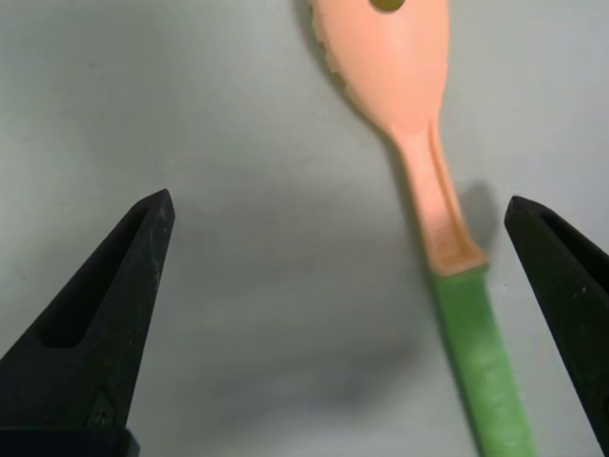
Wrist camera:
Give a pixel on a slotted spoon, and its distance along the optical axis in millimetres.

x=411, y=106, 124 mm

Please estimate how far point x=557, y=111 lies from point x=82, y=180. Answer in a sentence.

The straight-line distance between point x=557, y=111 and point x=82, y=180 is 146 mm.

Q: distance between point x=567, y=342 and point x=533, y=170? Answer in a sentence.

From point x=567, y=342 to point x=533, y=170 it is 61 mm.

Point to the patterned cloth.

I don't see a patterned cloth.

